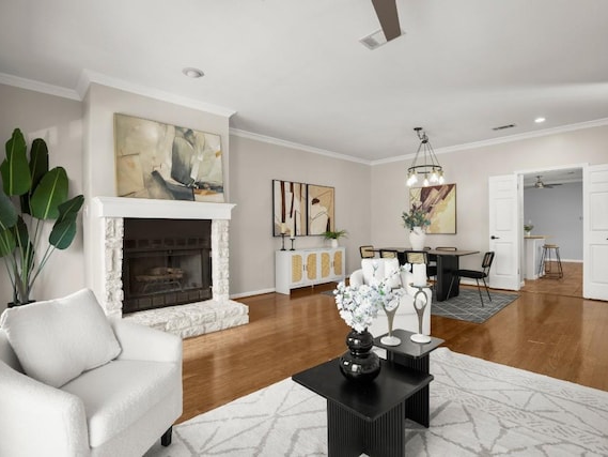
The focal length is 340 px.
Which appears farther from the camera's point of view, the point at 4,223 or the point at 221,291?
the point at 221,291

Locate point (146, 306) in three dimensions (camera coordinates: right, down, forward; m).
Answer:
(-1.89, 0.94, 4.19)

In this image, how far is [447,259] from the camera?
5.58m

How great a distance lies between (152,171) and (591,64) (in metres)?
5.01

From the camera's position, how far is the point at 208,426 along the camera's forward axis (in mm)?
2189

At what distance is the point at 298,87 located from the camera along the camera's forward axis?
4080 mm

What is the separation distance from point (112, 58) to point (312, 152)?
4.32 metres

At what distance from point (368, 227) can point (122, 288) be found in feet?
19.3

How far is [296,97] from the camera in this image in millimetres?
4418

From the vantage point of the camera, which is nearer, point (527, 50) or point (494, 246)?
point (527, 50)

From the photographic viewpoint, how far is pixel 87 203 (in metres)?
3.95

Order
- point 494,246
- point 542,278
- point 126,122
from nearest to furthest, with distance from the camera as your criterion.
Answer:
point 126,122, point 494,246, point 542,278

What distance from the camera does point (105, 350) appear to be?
2.03m

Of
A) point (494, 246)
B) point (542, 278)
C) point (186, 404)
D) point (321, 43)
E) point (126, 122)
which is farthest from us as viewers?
point (542, 278)

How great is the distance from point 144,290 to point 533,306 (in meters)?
5.51

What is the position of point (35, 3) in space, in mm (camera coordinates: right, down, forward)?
(-2003, -1682, 2631)

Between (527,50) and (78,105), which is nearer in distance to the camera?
(527,50)

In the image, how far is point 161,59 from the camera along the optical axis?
341 centimetres

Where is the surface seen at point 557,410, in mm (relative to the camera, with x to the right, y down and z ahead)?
(1726, 1235, 2230)

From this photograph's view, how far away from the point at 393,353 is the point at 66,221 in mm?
3675

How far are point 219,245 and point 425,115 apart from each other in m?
3.59

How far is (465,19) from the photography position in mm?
2713

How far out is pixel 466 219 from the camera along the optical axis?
693 centimetres
